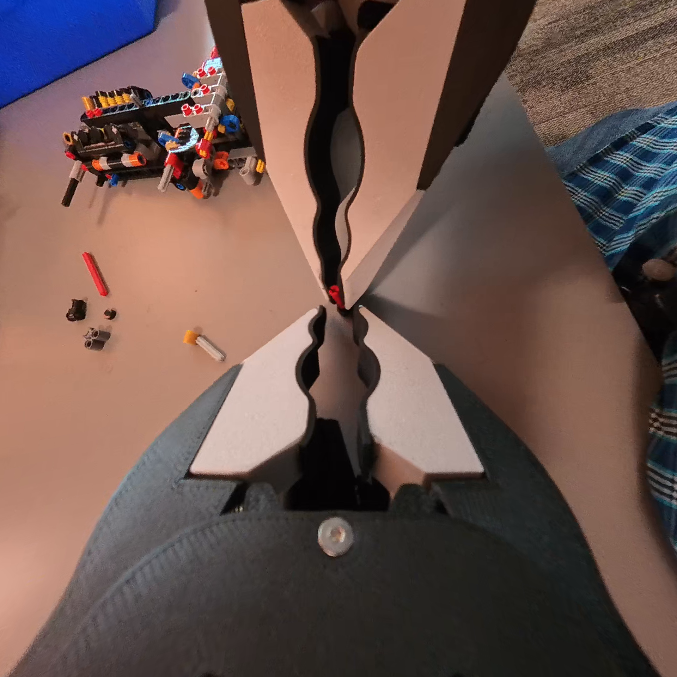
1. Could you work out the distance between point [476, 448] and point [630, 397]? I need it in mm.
approximately 97 millimetres
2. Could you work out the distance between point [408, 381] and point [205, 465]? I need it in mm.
approximately 59 millimetres
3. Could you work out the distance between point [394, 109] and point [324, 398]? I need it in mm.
approximately 121 millimetres
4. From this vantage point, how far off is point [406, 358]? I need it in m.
approximately 0.097 metres
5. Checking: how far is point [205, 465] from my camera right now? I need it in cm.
approximately 6.4 centimetres
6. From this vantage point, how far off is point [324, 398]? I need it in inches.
approximately 5.9 inches
